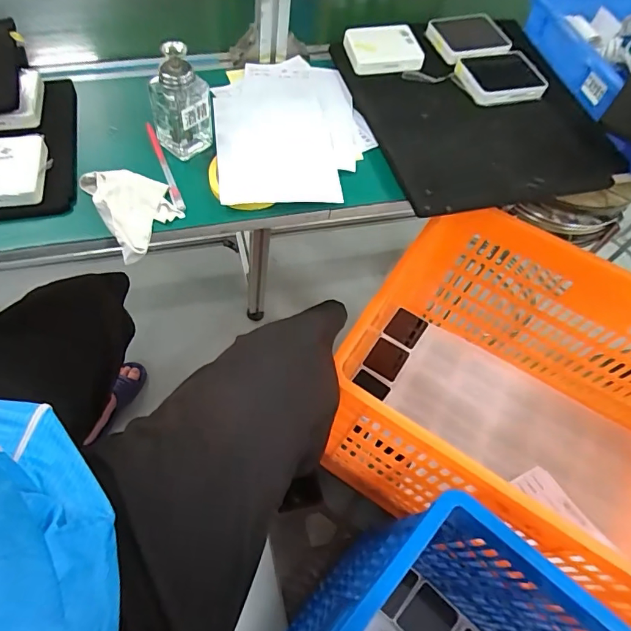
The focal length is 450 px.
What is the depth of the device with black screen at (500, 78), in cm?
62.1
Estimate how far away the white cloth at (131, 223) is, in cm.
50.8
